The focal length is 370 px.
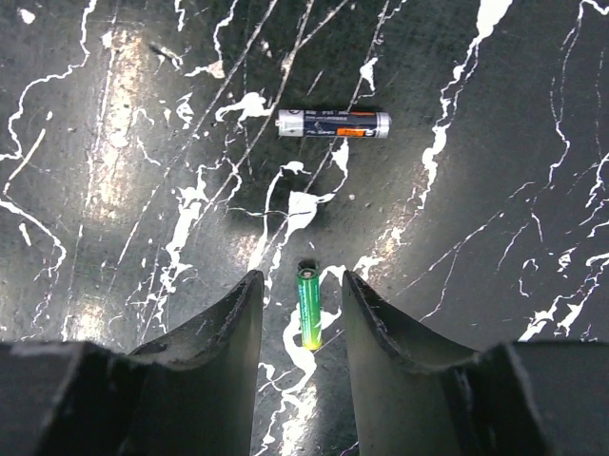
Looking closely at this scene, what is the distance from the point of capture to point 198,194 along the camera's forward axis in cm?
16.1

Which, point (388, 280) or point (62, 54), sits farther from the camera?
point (388, 280)

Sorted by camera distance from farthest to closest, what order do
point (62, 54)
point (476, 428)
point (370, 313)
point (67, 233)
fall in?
point (67, 233), point (62, 54), point (370, 313), point (476, 428)

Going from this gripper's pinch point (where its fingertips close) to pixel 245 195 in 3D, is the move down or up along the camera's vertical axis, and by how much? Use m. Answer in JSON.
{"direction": "up", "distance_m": 0.035}

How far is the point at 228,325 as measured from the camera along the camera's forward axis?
0.090 metres

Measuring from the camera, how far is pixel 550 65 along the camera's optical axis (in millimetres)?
144

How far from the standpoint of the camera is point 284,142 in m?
0.153

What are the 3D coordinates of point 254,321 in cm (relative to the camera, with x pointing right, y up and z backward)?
(-1.7, -2.8, -11.8)

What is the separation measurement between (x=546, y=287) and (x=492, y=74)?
0.372ft

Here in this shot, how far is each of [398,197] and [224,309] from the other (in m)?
0.096

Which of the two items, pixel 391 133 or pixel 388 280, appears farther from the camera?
pixel 388 280

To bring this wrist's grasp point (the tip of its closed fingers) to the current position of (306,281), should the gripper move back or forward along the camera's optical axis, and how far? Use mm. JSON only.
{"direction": "forward", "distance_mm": 22}

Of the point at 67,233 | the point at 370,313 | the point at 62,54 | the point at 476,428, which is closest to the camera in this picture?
the point at 476,428

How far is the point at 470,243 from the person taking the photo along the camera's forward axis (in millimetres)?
177

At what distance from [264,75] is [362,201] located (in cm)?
6.6

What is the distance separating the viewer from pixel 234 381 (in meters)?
0.086

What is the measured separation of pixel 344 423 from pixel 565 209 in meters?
0.171

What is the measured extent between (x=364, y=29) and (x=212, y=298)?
0.136 metres

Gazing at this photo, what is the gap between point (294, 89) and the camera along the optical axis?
144 mm

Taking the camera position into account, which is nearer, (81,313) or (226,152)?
(226,152)

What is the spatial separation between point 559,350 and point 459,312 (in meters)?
0.173

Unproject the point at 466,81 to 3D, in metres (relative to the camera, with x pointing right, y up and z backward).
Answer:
(0.062, 0.059, -0.146)

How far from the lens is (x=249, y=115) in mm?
147

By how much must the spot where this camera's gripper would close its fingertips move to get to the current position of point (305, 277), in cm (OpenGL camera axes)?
(0.1, -0.2, -2.2)

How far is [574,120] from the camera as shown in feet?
0.505

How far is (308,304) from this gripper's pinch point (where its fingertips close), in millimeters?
31

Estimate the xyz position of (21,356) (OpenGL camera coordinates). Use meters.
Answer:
(-0.026, -0.011, -0.034)
